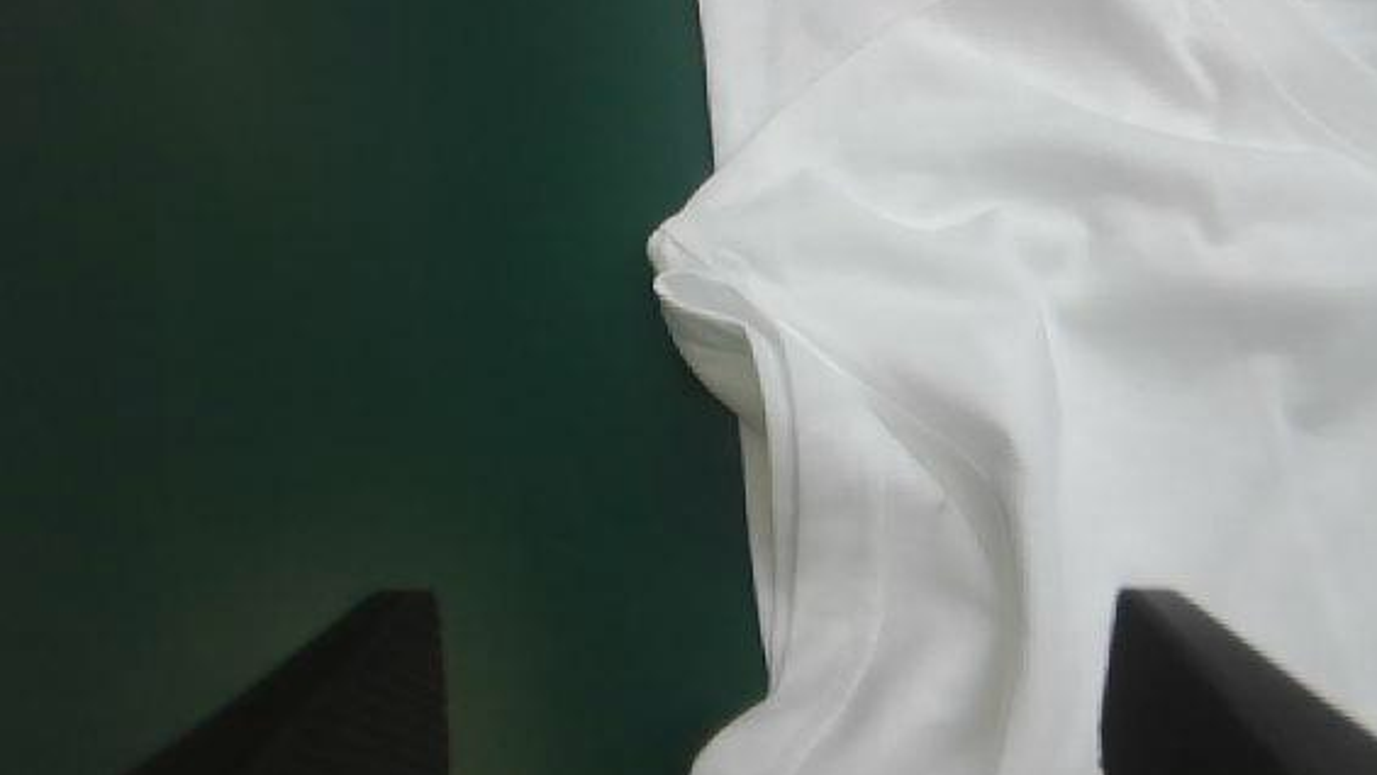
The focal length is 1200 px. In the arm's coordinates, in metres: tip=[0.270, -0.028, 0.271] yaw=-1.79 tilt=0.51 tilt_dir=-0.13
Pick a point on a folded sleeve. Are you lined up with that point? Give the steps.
Folded sleeve: at (851, 564)
Spot straight below the gripper: (819, 589)
Gap right in the image ≈ 0.009 m
Gap up in the image ≈ 0.006 m
Image right, in the arm's axes = (cos(yaw), sin(yaw)) = (cos(-1.79), sin(-1.79)) = (-0.217, -0.976)
Image up, in the arm's axes = (-sin(yaw), cos(yaw)) = (0.976, -0.217)
Move = gap right × image right + gap up × image up = 0.009 × (-0.217, -0.976) + 0.006 × (0.976, -0.217) = (0.004, -0.010) m
New position = tip + move = (0.270, -0.028) + (0.004, -0.010) = (0.274, -0.038) m
Distance to move = √(0.004² + (-0.010)²) = 0.011 m
Lined up (within 0.02 m)? 0.011 < 0.02, so yes
